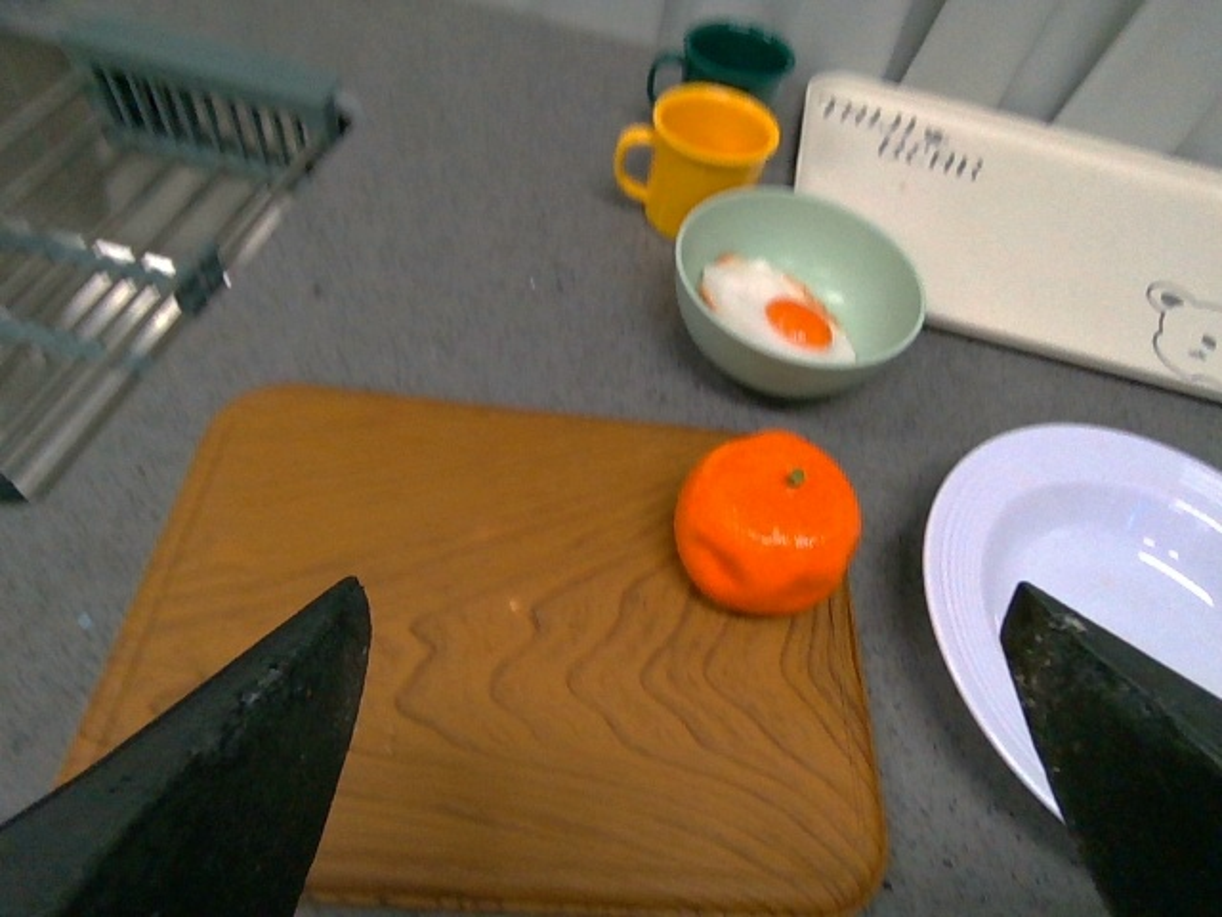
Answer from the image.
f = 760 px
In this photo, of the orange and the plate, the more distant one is the plate.
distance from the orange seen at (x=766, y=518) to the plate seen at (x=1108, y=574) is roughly 21.0 centimeters
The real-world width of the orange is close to 7.5 centimeters.
